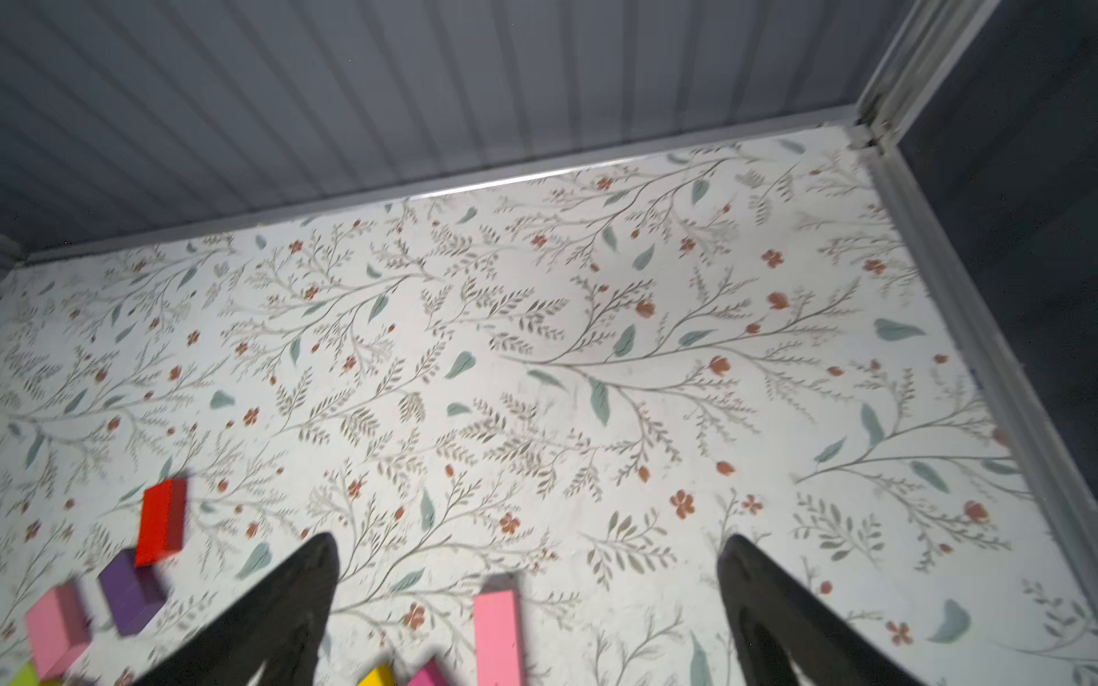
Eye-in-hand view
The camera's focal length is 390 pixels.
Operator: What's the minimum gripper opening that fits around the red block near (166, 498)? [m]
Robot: 0.036 metres
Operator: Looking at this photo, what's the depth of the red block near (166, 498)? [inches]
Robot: 13.5 inches
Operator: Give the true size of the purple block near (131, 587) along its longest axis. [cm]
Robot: 6.0 centimetres
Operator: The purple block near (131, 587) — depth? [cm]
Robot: 31.6 centimetres
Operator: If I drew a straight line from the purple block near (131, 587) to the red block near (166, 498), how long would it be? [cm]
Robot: 6.4 centimetres
